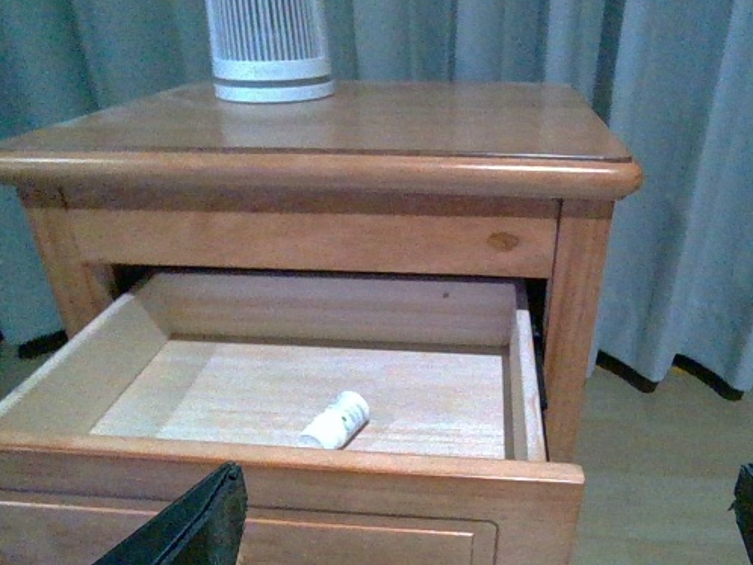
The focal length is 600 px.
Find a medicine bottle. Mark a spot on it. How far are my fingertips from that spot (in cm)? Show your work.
Where the fingertips would meet: pixel (484, 486), depth ≈ 10.0 cm
Medicine bottle: pixel (336, 422), depth ≈ 45.5 cm
Forward = object depth − fingertip depth = 45.5 − 10.0 = 35.5 cm
Right of the fingertips ≈ -8.4 cm
Down from the fingertips ≈ 3.1 cm
Distance = √(forward² + right² + down²) = √(35.5² + (-8.4)² + 3.1²) = 36.6 cm
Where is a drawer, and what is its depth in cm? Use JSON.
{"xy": [392, 503], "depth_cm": 30.2}
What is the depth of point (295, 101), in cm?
62.6
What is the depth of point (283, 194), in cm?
45.3
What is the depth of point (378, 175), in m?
0.425
